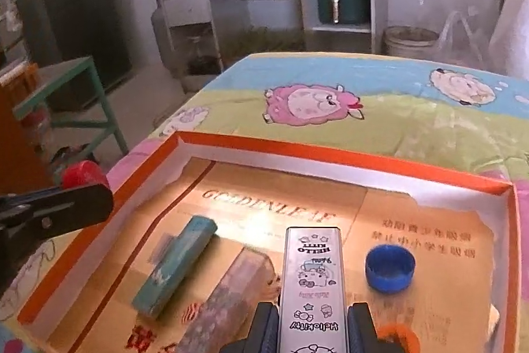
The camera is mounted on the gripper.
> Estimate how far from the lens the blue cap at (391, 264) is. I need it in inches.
Its depth is about 8.5 inches.
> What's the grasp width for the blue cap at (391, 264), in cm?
Something like 3.0 centimetres.
